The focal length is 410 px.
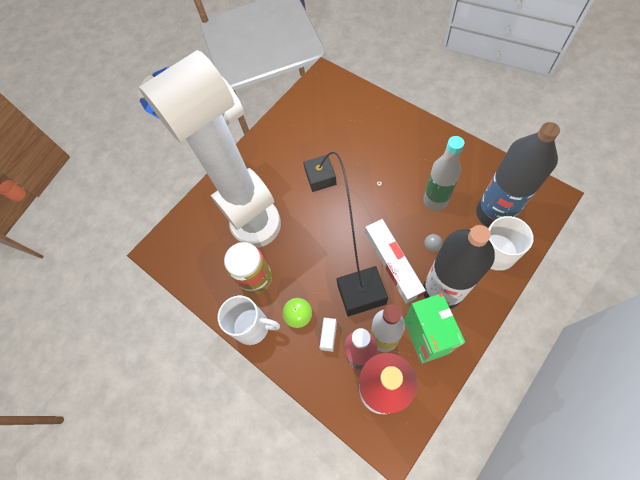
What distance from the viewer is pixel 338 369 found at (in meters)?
0.877

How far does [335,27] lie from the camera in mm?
2322

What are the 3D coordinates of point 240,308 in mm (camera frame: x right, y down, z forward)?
(-174, 150, 909)

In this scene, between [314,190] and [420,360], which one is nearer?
[420,360]

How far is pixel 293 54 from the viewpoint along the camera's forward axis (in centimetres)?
164.4

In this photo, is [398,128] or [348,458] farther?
[348,458]

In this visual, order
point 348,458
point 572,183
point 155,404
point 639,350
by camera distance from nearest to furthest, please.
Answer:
point 639,350 < point 348,458 < point 155,404 < point 572,183

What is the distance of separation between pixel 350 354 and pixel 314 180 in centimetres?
45.2

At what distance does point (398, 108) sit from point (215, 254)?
24.57 inches

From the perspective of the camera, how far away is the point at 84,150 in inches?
83.78

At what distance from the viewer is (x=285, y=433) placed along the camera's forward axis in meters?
1.526

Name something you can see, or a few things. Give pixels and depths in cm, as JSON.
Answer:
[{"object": "jar", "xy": [248, 267], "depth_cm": 84.8}, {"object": "block", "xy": [328, 334], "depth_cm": 86.7}, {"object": "ball", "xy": [433, 242], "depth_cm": 93.0}, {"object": "box", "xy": [433, 328], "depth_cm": 74.4}]

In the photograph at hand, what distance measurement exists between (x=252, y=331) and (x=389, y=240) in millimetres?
362

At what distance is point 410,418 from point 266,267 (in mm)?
427

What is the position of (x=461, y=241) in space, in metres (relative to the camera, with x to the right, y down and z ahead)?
(0.230, 0.002, 0.675)

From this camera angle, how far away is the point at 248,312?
93.8 cm

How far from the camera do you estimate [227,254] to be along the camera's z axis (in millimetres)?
864

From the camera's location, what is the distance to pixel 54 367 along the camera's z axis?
1.696 m
